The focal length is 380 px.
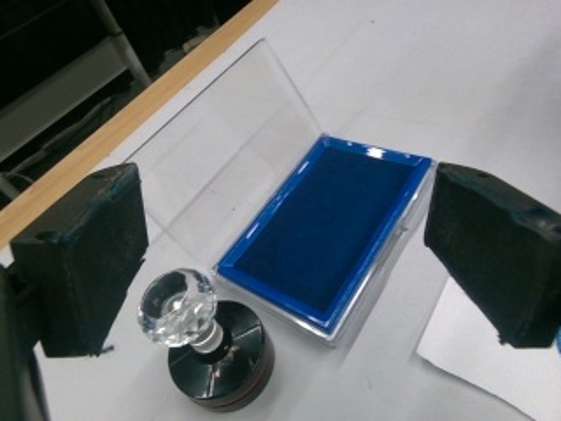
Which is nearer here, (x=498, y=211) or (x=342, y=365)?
(x=498, y=211)

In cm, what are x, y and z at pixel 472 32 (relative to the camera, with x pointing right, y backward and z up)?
(17.8, -35.6, 16.5)

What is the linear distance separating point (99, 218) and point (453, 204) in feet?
0.273

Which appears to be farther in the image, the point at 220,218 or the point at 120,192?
the point at 220,218

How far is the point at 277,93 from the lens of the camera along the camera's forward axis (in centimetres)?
26.7

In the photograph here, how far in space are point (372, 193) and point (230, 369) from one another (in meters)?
0.135

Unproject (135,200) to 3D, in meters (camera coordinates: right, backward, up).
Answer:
(-0.038, -0.098, 0.003)

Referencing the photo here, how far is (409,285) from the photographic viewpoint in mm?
212

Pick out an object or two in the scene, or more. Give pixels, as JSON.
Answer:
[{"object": "stamp", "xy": [204, 342]}]

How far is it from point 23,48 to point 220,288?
62.48 inches

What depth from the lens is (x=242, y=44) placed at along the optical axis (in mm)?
467

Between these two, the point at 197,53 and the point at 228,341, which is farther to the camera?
the point at 197,53

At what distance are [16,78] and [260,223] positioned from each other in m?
1.569

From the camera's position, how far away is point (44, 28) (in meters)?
1.388

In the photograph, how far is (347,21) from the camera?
0.435 metres

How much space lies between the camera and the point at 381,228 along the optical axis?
224 mm

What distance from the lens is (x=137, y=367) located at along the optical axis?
21.9cm

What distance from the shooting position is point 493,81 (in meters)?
0.306
